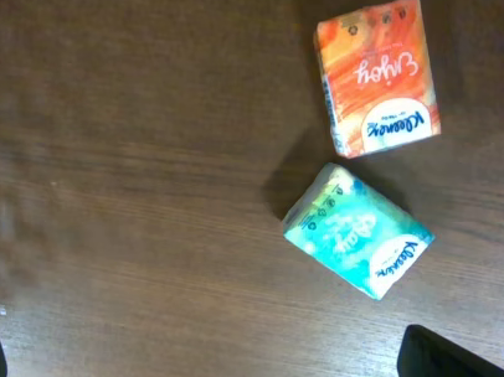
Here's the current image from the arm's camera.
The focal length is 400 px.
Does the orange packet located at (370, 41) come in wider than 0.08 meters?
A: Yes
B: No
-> B: No
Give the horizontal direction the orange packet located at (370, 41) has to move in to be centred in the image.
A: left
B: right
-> A: left
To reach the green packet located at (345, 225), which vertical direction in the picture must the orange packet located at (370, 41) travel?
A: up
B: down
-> B: down
